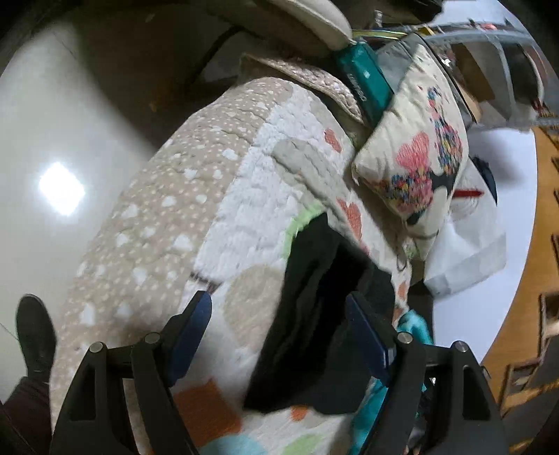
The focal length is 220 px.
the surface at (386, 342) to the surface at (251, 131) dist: 21.6 centimetres.
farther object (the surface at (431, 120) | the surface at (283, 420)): The surface at (431, 120).
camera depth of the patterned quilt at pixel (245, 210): 18.2 centimetres.
